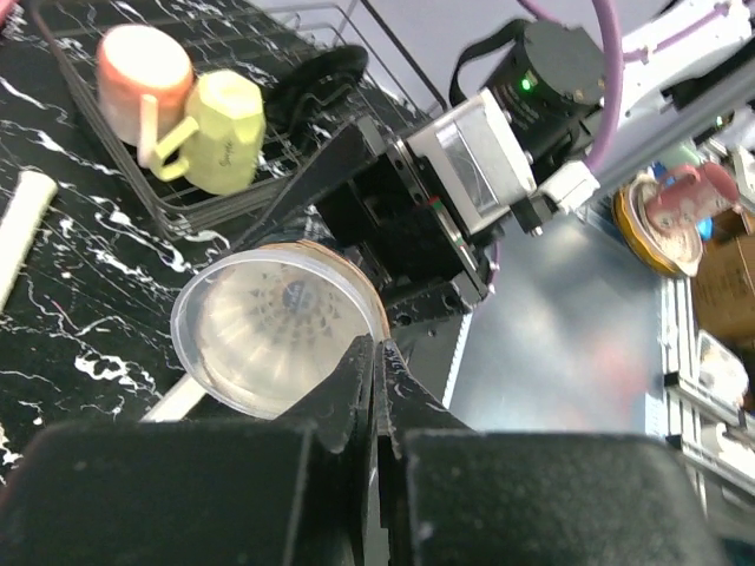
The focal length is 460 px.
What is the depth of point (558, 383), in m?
0.66
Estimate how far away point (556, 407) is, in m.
0.63
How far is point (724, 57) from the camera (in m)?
0.40
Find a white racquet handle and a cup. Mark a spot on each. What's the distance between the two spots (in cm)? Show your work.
White racquet handle: at (35, 191), depth ≈ 43.3 cm
Cup: at (218, 138), depth ≈ 44.6 cm
Offset in the image plane ≈ 17.9 cm
Depth offset = 44.6 − 43.3 = 1.3 cm
Total distance = √(offset in the image plane² + depth offset²) = √(17.9² + 1.3²) = 17.9 cm
